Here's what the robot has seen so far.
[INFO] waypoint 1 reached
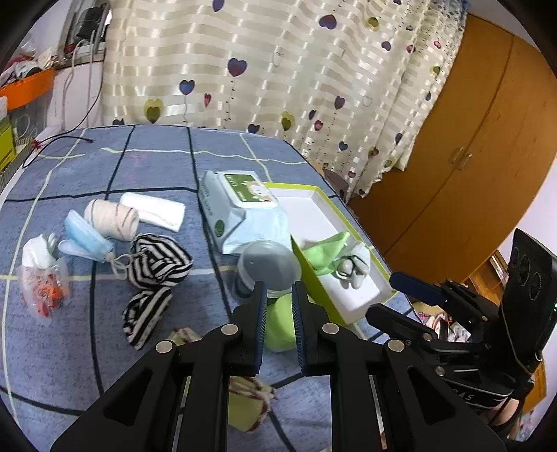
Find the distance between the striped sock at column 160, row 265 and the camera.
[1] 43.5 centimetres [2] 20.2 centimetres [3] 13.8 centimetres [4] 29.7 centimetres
2
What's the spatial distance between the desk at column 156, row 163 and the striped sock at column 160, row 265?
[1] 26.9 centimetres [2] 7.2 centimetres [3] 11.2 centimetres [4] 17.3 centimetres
1
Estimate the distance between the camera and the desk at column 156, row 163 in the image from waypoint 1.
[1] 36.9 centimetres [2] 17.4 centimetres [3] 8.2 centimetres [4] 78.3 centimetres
1
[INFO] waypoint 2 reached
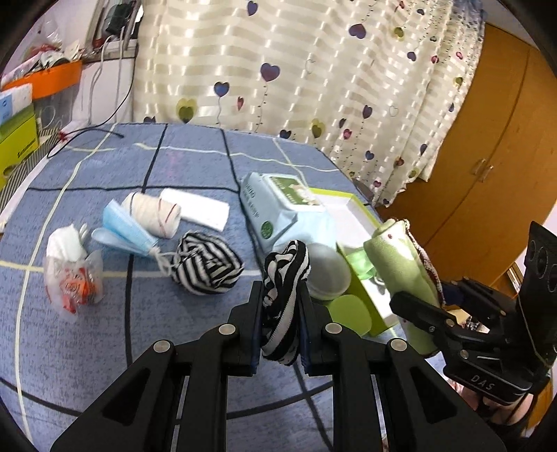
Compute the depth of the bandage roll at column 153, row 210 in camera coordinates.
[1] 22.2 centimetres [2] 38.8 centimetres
1
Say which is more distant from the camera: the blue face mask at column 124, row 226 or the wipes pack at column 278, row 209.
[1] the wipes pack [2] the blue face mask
1
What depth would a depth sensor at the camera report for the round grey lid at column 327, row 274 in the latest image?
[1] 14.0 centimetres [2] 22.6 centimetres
2
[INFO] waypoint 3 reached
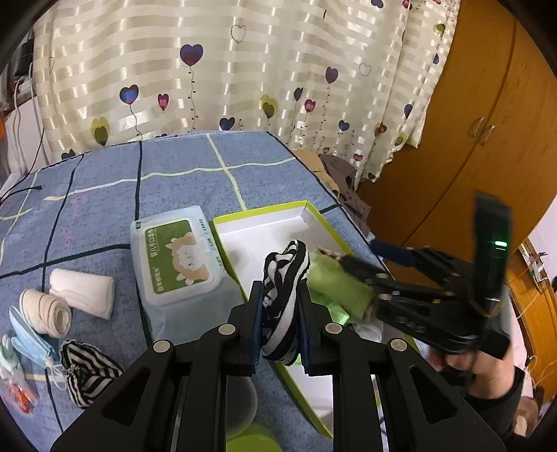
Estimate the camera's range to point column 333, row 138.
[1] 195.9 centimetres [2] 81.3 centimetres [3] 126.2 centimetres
2
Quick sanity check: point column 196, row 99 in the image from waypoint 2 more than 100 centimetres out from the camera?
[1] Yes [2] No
2
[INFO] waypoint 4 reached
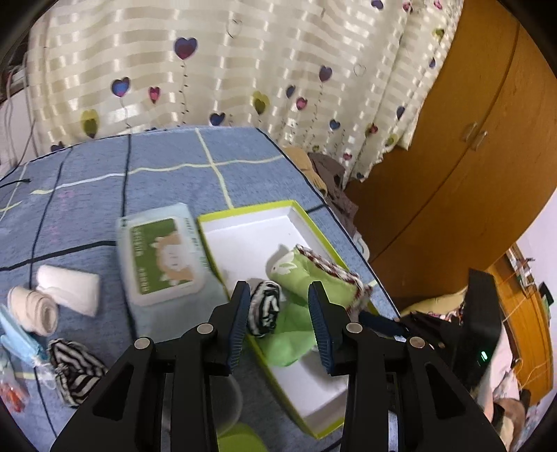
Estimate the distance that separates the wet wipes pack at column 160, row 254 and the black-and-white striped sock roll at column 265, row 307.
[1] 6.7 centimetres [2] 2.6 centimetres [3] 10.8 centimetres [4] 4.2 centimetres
3
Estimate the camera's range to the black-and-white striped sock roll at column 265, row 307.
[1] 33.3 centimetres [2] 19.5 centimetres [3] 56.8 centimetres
2
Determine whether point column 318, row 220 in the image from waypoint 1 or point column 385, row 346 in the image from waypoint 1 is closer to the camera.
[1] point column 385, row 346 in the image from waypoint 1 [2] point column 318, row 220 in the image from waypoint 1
1
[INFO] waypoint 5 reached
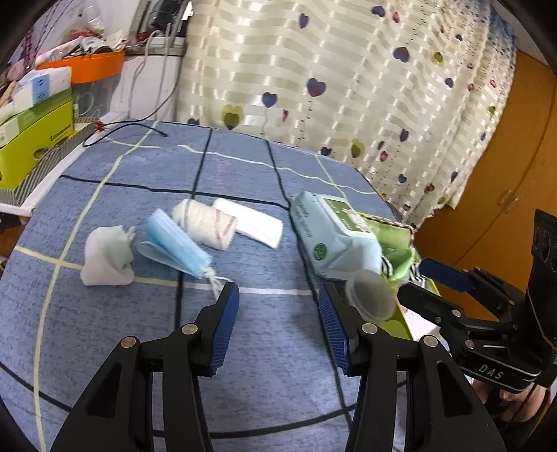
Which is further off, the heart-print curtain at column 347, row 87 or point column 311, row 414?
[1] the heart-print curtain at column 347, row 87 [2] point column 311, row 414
1
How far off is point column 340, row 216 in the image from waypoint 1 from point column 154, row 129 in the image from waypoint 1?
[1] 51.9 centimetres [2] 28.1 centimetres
1
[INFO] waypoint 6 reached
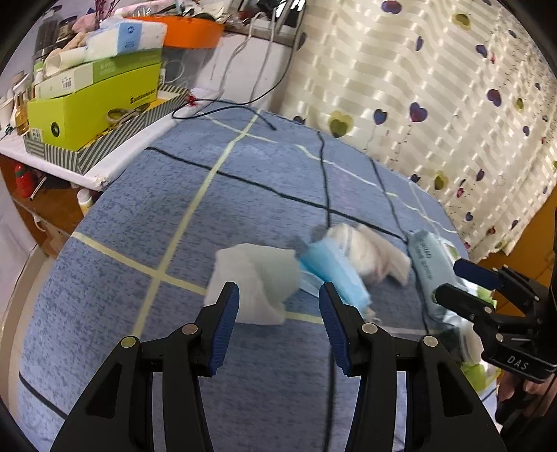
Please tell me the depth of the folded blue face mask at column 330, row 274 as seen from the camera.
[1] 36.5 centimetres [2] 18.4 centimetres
2
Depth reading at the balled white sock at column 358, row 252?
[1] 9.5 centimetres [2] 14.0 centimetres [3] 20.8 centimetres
3
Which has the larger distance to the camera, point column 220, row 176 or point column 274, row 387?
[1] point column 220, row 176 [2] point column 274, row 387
1
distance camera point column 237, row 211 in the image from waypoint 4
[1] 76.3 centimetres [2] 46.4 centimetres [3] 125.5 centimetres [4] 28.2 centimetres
4
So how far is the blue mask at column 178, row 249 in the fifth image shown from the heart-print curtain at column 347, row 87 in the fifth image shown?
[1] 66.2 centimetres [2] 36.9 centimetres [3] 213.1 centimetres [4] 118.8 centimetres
1
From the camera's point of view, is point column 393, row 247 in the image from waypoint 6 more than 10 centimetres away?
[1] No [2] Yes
2
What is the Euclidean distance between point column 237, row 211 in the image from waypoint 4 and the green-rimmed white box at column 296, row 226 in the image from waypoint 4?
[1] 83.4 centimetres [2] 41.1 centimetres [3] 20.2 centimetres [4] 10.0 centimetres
4
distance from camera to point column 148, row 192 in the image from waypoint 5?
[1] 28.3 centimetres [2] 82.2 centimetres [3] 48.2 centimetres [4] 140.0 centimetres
1
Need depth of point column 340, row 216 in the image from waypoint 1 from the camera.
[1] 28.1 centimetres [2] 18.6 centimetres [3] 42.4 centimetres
3
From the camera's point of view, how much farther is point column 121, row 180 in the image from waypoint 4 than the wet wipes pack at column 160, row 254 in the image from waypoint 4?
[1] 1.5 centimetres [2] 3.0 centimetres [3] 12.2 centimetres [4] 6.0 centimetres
3
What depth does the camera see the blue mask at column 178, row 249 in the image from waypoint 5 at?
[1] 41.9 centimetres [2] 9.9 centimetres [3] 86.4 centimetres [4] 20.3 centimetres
4
